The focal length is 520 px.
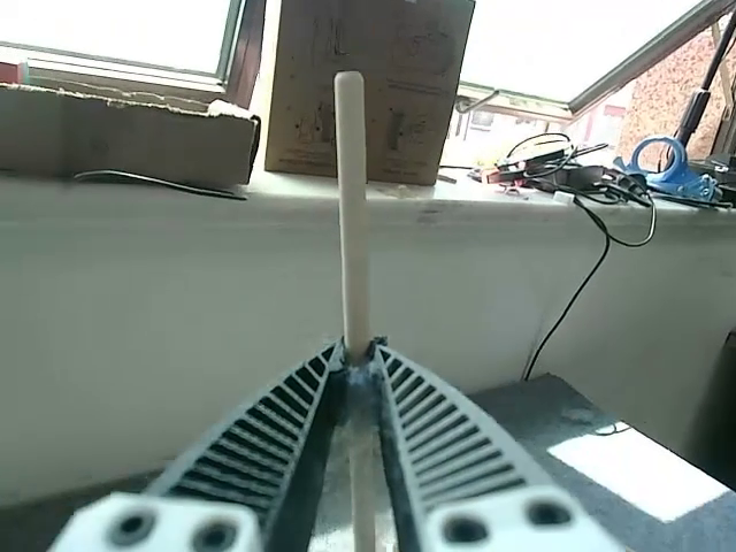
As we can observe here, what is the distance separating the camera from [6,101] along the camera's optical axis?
29.4cm

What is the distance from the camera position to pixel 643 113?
1251mm

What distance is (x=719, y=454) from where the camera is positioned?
4.120 ft

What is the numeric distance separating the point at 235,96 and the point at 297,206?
389 mm

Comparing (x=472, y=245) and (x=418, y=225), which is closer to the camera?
(x=418, y=225)

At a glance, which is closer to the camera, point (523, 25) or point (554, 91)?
point (523, 25)

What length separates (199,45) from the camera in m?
0.701

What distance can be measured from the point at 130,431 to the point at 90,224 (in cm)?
19.2

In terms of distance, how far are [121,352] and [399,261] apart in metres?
0.256

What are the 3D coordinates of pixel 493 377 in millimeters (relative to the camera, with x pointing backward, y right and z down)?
(-682, 164, 133)

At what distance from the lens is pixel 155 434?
0.454m

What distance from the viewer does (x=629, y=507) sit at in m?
0.514

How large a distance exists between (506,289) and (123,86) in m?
0.537

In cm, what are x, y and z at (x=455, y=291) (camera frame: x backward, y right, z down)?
(-57.0, 9.6, 1.7)

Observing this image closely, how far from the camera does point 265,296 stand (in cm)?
44.9

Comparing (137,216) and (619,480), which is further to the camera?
(619,480)

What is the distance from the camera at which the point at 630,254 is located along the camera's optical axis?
723mm

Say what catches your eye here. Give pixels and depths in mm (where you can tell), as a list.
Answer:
- white wall [139, 312]: 398 mm
- single wooden chopstick [351, 207]
